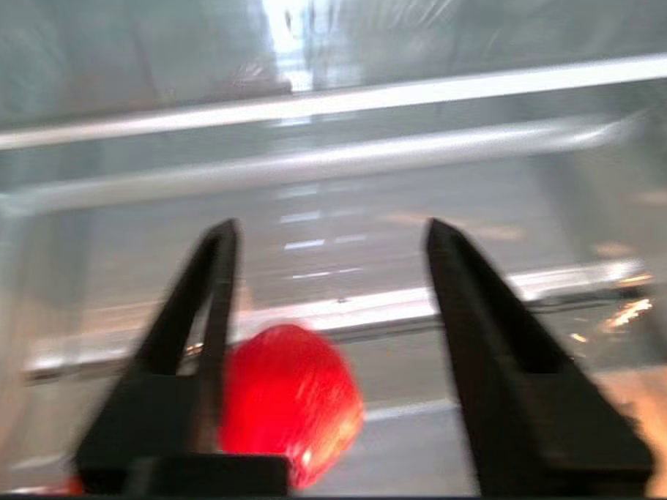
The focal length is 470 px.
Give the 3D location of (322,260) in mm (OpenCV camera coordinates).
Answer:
(-9, 7, 333)

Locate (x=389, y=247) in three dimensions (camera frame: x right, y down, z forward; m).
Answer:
(0.038, -0.002, 0.337)

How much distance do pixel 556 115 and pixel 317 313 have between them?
0.211m

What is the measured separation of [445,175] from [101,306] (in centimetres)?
26.3

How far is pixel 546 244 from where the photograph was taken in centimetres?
33.1

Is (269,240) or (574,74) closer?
(574,74)

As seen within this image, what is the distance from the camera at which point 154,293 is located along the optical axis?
313 millimetres

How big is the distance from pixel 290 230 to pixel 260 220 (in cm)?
2.3

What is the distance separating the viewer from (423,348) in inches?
14.64

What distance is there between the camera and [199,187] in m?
0.349

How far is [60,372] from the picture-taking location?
13.60 inches

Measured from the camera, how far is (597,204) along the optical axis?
0.315 meters

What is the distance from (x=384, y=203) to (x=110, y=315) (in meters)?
0.208

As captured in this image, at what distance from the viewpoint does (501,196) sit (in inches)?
13.71

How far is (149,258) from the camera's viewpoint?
0.324 metres

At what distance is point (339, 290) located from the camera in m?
0.328

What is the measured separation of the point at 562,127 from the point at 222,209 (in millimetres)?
242

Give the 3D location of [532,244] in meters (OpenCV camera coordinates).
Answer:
(0.133, -0.004, 0.332)
